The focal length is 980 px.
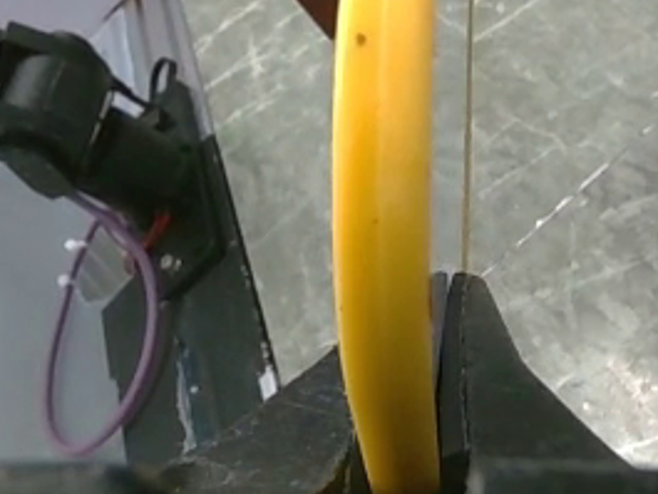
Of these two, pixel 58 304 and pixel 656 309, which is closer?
pixel 656 309

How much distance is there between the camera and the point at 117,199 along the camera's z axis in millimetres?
670

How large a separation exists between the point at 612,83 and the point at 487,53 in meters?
0.09

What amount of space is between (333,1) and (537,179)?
0.702 ft

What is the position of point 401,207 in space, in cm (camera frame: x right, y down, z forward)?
(0.5, -0.3, 7.1)

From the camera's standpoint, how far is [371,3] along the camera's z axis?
0.07 m

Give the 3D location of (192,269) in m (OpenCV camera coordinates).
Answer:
(-0.084, 0.013, 0.640)

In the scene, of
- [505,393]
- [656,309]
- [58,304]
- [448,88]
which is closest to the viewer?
[505,393]

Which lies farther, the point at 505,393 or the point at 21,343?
the point at 21,343

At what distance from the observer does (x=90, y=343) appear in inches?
27.48

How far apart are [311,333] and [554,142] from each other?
17.1 centimetres

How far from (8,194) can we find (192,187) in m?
0.31

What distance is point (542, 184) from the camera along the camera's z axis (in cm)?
46.3

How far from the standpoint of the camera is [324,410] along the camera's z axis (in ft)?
0.31

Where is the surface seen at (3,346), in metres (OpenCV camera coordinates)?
(-0.244, 0.074, 0.792)

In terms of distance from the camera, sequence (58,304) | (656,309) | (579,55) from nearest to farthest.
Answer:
(656,309) < (579,55) < (58,304)

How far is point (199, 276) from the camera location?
0.64 m

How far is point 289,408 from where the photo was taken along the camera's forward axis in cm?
9.6

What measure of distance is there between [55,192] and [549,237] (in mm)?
341

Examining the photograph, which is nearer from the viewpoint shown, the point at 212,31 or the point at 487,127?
the point at 487,127

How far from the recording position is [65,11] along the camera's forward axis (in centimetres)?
93.6

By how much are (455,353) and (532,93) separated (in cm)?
40.7

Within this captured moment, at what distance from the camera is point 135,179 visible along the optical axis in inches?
26.18
